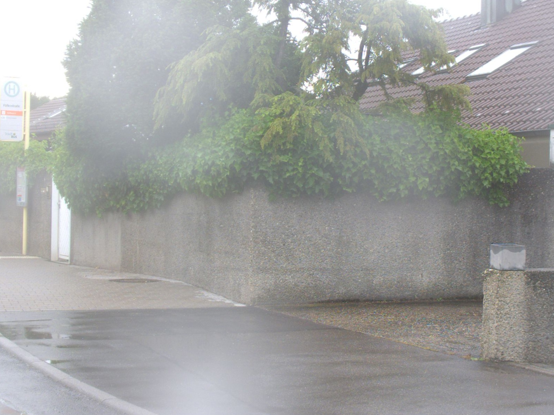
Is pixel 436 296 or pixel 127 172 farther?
pixel 127 172

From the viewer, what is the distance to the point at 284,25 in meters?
18.5

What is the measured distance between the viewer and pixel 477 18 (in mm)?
34377

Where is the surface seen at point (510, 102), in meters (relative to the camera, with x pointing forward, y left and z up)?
(22.62, -4.38, 1.96)

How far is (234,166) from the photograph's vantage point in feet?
49.4

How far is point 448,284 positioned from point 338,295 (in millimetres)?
1554

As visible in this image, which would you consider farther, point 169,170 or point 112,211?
point 112,211

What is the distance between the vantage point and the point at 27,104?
80.8ft

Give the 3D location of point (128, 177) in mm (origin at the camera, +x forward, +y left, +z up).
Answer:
(19444, 2409, 486)

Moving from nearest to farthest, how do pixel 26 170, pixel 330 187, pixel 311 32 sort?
pixel 330 187 < pixel 311 32 < pixel 26 170

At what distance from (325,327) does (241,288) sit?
2498 millimetres

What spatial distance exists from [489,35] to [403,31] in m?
16.7

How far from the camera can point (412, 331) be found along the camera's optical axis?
42.1 feet

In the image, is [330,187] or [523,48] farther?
[523,48]

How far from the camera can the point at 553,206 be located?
1648 centimetres

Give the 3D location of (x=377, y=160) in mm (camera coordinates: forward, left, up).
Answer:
(15150, -1257, 581)

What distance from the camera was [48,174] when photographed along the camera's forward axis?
24.4m

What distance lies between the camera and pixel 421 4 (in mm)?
15109

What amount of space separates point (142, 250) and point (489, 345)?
9485mm

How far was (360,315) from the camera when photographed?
574 inches

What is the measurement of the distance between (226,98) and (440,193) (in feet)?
11.6

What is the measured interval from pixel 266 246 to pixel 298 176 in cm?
100

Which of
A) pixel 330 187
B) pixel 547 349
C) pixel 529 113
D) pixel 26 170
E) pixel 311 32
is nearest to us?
pixel 547 349
